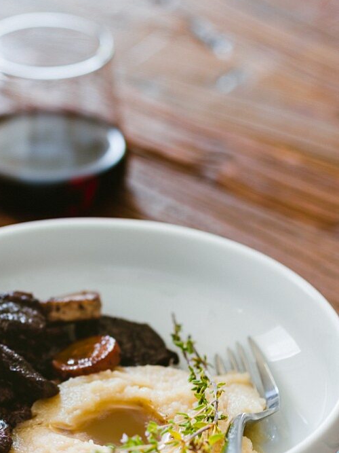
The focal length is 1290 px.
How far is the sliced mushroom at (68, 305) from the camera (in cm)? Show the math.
Endpoints: (46, 313), (102, 303)
Physical span ≈ 2.4 cm
Span in pixels = sqrt((102 - 46)^2 + (313 - 303)^2) = 57 px
Distance = focal length * physical span / span in pixels = 1290 * 2.4 / 57 = 54.3 cm
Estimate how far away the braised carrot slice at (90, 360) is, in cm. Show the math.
Endpoints: (51, 363), (119, 348)
Physical span ≈ 3.0 cm
Span in pixels = sqrt((119 - 51)^2 + (363 - 348)^2) = 70 px
Distance = focal length * physical span / span in pixels = 1290 * 3.0 / 70 = 55.3 cm
